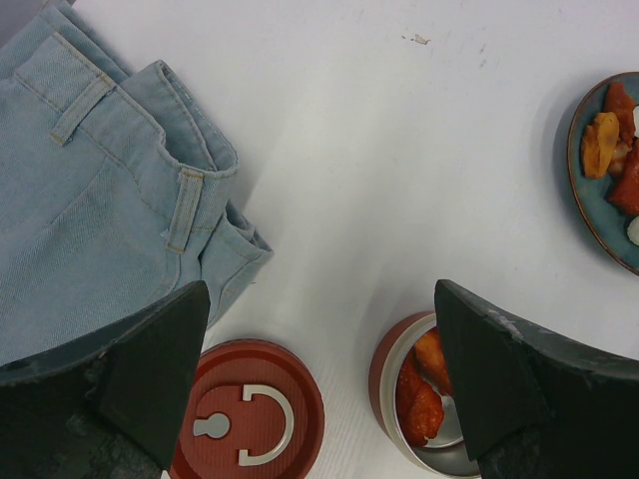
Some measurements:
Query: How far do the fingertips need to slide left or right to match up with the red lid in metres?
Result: left: 0.048 m
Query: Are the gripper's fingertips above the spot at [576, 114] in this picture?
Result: no
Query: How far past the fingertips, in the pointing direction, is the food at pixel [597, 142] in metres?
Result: 0.214 m
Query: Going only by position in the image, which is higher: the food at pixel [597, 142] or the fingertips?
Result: the food at pixel [597, 142]
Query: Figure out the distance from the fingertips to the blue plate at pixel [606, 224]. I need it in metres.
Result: 0.343 m
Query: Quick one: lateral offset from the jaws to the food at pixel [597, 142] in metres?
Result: right: 0.256 m
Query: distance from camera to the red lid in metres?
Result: 0.272 m
